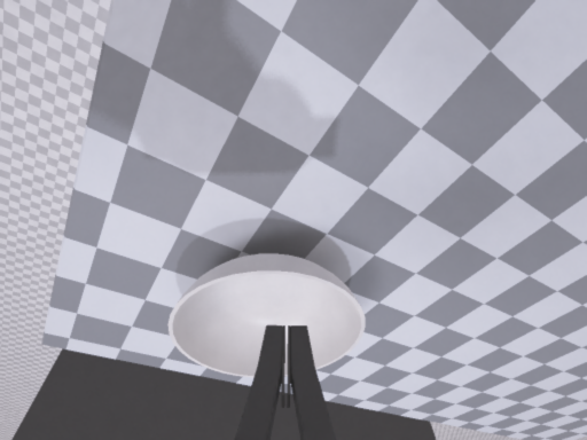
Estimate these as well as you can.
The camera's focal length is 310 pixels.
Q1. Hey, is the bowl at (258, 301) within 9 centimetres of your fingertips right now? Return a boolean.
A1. false

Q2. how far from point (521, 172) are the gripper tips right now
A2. 20.4 centimetres

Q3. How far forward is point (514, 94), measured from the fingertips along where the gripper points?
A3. 11.8 centimetres

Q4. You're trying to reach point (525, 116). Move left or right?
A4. right

